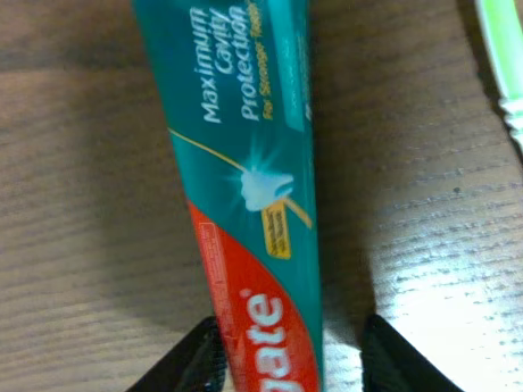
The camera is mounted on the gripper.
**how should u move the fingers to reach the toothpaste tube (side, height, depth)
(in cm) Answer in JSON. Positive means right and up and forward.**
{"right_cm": -0.8, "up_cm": 6.9, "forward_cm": -0.8}

